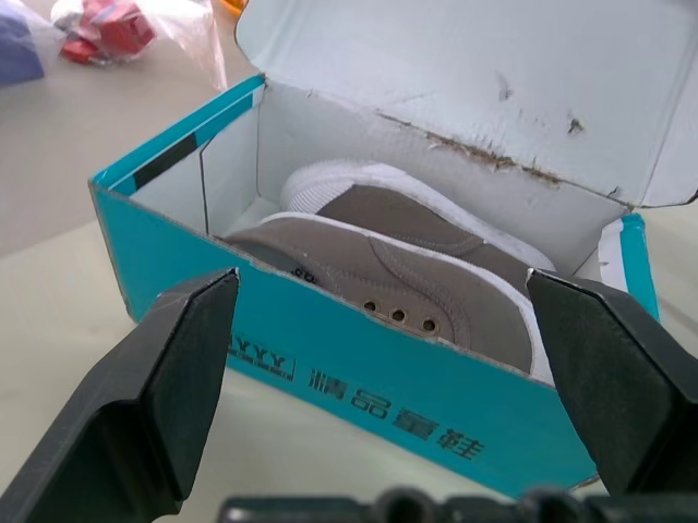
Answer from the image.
Measured from the camera, the farther of the surface at column 255, row 120 and the surface at column 62, row 16 is the surface at column 62, row 16.
The surface at column 435, row 87 is more remote from the camera than the surface at column 630, row 324 by 6.5 inches.
The camera is separated from the surface at column 163, row 325 by 2.7 inches.
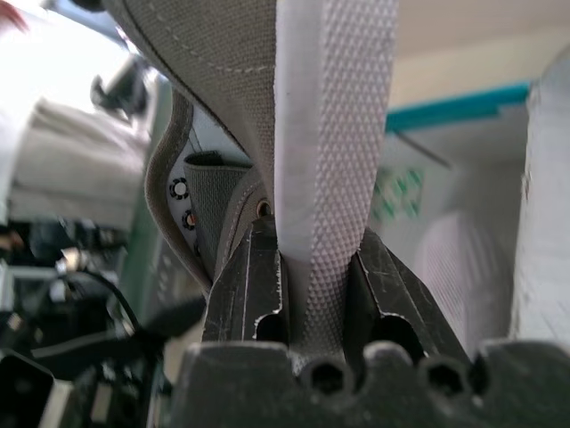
The camera is separated from the surface at column 249, row 64 by 2.9 inches.
